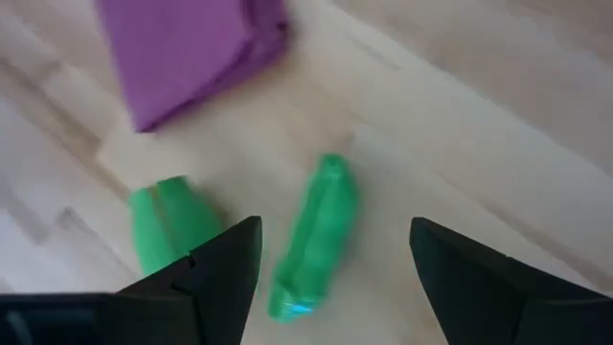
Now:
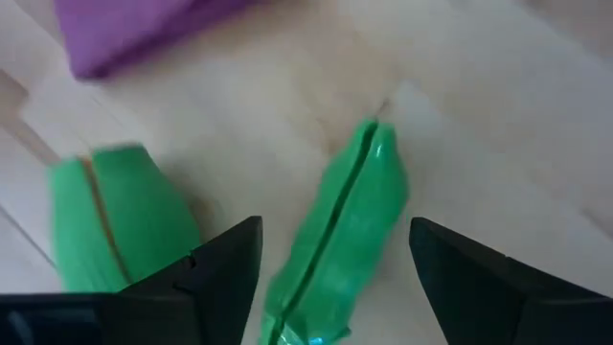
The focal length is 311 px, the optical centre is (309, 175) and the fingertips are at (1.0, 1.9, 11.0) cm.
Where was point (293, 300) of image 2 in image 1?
[290, 274]
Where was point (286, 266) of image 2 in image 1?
[289, 250]
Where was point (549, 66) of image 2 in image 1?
[457, 107]
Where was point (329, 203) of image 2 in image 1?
[309, 208]
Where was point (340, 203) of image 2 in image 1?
[316, 209]
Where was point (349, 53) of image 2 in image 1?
[320, 103]
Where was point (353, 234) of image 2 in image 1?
[327, 229]
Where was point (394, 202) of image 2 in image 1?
[352, 207]
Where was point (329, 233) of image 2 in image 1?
[311, 228]
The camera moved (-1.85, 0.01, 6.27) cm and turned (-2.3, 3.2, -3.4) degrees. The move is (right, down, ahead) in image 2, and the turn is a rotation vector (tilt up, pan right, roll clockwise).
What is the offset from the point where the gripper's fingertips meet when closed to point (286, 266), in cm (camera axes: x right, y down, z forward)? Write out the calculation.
Match in image 1: (289, 250)
Lens distortion: small
Corrected for the turn = (289, 250) rotated by (2.3, -3.2, 3.4) degrees = (268, 235)
Shift in y = 235 - 266 = -31 px
Pixels from centre = 235 - 175 = 60 px
Depth = (focal length × move down - pixels from centre × move ahead) / shift = (311 × 0.01 - 60 × 6.27) / (-31) = (3.11 - 376.2) / (-31) = -373.09 / (-31) = 12.0 cm
Right of the camera = (x - centre x) × depth / focal length = (286 - 309) × 12.0 / 311 = -0.9 cm
Down from the camera = (y - centre y) × depth / focal length = (266 - 175) × 12.0 / 311 = 3.5 cm
Offset = (right, down, depth) - fingertips = (-0.9, 3.5, 12.0) - (1.0, 1.9, 11.0) = (-1.9, 1.6, 1.0) cm
If I closed now, would that point be between the fingertips? no
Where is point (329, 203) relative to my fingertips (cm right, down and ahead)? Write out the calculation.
Match in image 1: (309, 208)
Lens distortion: small
Corrected for the turn = (309, 208) rotated by (2.3, -3.2, 3.4) degrees = (290, 195)
Shift in x = 290 - 329 = -39 px
Pixels from centre = 290 - 309 = -19 px
Depth = (focal length × move right - pixels from centre × move ahead) / shift = (311 × (-1.85) - (-19) × 6.27) / (-39) = (-575.35 - (-119.13)) / (-39) = -456.22 / (-39) = 11.7 cm
Right of the camera = (x - centre x) × depth / focal length = (329 - 309) × 11.7 / 311 = 0.8 cm
Down from the camera = (y - centre y) × depth / focal length = (203 - 175) × 11.7 / 311 = 1.1 cm
Offset = (right, down, depth) - fingertips = (0.8, 1.1, 11.7) - (1.0, 1.9, 11.0) = (-0.2, -0.8, 0.7) cm
If I closed now, would that point be between the fingertips? maybe
